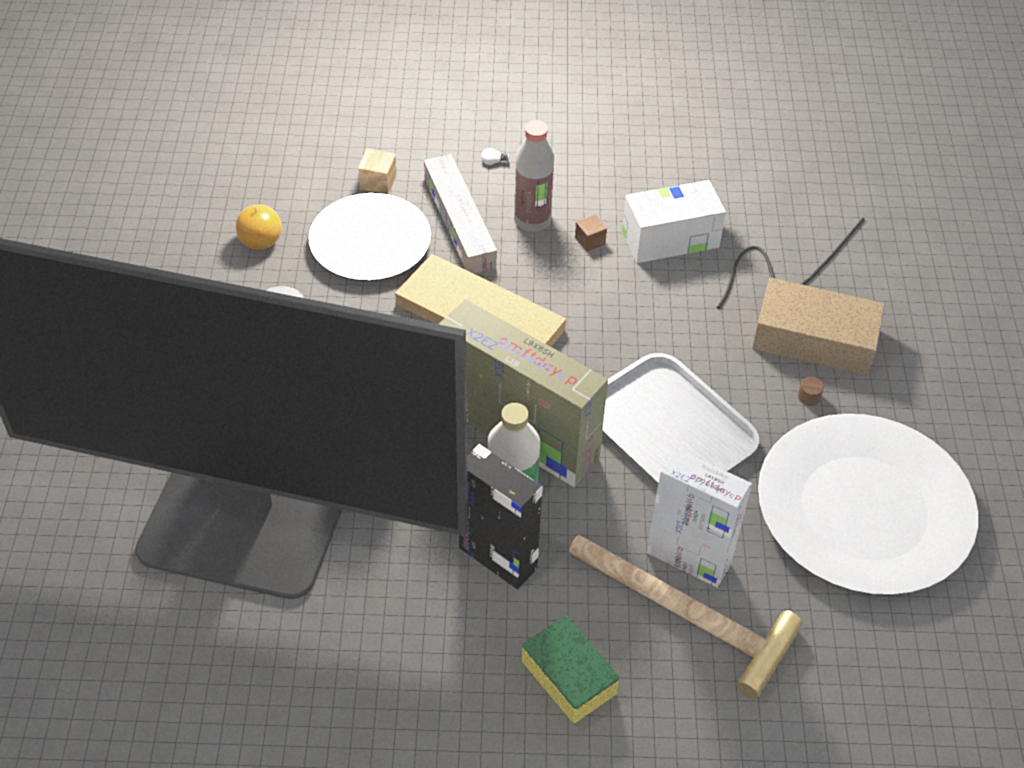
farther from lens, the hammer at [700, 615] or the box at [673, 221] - The box
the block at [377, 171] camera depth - 2.1 m
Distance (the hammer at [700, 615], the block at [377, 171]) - 0.8 m
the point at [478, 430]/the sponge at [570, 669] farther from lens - The point at [478, 430]
